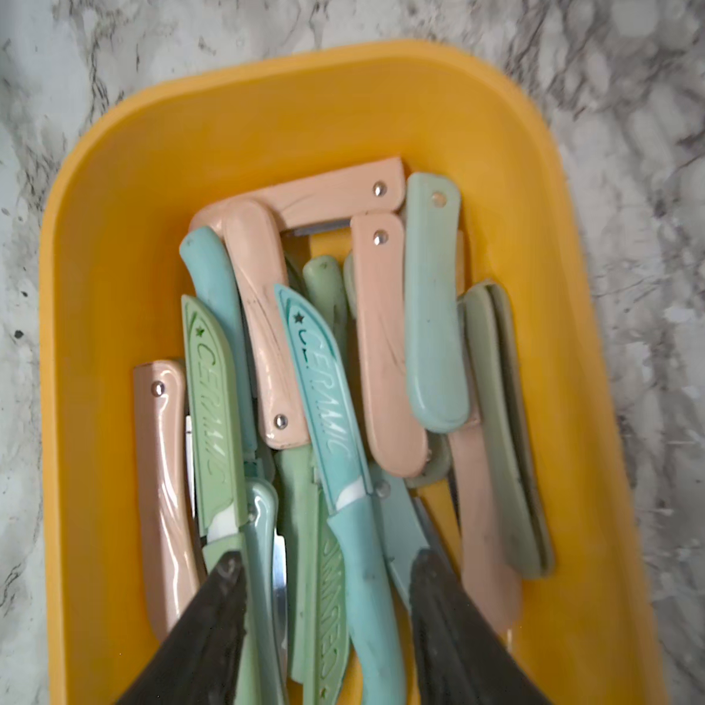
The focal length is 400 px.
by how far is the shallow yellow-orange tub seen at (215, 136) above or below the gripper axis in the wrist cam image 8.9 centimetres up
How far apart are the fingertips and the teal fruit knife seen at (332, 424)? about 5.9 centimetres
how far is the shallow yellow-orange tub seen at (215, 136) off the gripper centerline, left or right? 3.9 centimetres to the left
Along the line the hand is pointing, how far ahead of the fingertips does the shallow yellow-orange tub seen at (215, 136) lie? about 10.1 centimetres
